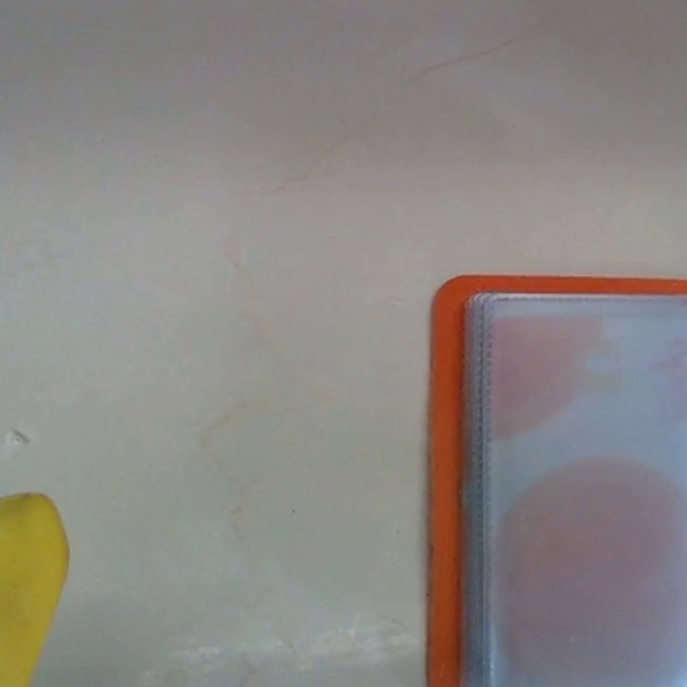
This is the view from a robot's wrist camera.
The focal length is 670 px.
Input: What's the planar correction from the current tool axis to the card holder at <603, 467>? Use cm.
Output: Right 5.1 cm / down 4.0 cm.
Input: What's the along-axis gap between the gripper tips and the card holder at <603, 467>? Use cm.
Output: ~5.8 cm.
